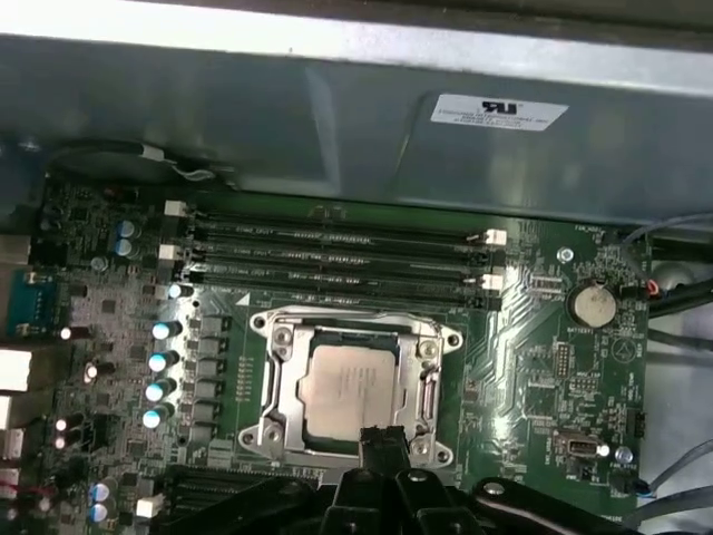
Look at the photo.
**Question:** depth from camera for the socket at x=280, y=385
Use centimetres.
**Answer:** 20.9 cm.

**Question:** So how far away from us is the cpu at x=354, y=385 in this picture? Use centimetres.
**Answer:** 20.5 cm.

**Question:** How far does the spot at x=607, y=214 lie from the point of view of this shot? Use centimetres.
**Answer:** 20.4 cm.

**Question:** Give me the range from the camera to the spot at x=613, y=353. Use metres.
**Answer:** 0.215 m.

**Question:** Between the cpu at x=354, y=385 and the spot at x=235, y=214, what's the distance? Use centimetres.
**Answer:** 10.0 cm.

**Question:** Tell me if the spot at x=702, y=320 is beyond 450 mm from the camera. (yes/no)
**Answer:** No.

